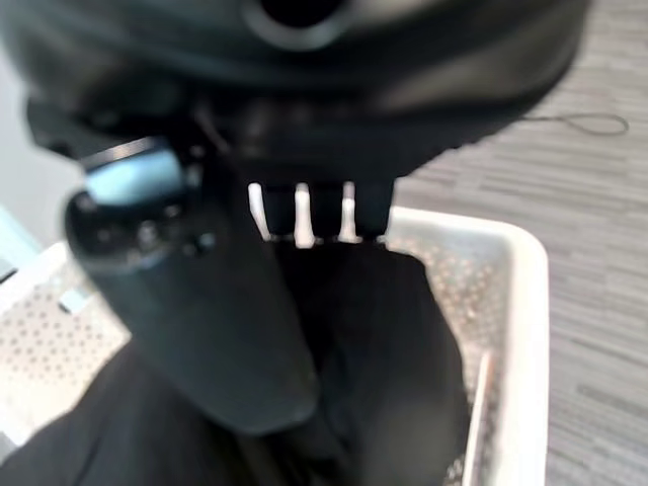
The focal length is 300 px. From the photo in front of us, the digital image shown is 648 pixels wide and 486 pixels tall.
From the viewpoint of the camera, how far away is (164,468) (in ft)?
0.22

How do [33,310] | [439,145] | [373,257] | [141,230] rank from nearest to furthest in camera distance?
[141,230] < [439,145] < [373,257] < [33,310]

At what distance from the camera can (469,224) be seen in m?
0.21

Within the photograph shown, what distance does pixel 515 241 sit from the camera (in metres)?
0.20

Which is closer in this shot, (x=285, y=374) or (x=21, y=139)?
(x=285, y=374)

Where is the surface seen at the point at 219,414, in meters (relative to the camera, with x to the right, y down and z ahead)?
(-0.022, 0.034, 0.065)

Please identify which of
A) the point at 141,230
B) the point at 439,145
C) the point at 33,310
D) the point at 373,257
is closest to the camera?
the point at 141,230

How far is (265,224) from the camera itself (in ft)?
0.44

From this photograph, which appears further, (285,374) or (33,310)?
(33,310)

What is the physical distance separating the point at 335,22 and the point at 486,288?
24.2 cm

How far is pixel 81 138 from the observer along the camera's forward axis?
5.0cm

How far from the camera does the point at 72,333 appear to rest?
0.854ft

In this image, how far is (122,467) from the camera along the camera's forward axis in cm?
6.8

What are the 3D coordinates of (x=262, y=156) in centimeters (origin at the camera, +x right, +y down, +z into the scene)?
(-1.3, -2.0, 6.4)

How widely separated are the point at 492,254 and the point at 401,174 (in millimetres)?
166

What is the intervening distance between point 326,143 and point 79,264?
0.05 metres

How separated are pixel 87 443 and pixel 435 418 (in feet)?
0.29

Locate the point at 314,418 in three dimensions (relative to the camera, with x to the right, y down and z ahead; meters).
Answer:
(-0.002, 0.041, 0.077)

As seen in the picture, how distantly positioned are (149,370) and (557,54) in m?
0.10

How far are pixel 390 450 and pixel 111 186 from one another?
8.5 cm

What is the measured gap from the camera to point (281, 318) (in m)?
0.06

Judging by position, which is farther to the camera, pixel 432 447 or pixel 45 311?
pixel 45 311

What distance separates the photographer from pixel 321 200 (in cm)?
13.2
